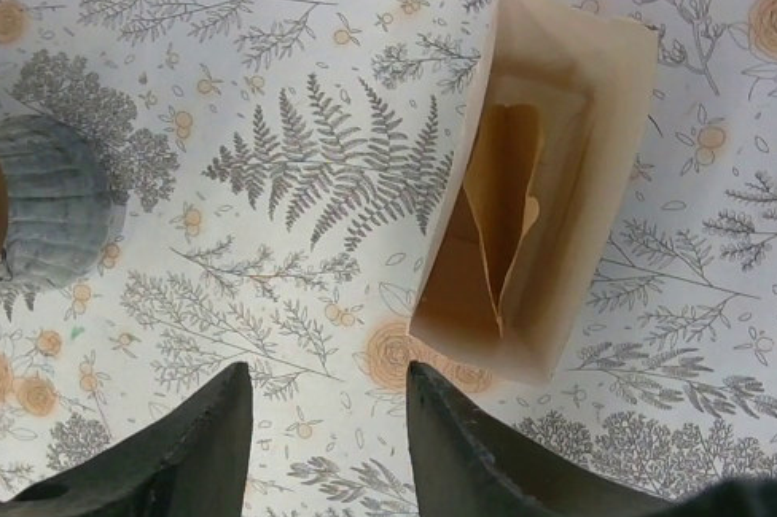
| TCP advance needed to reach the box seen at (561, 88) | 21.4 centimeters |
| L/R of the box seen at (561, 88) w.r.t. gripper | Right |
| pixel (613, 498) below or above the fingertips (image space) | Below |
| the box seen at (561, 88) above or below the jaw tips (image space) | Above |
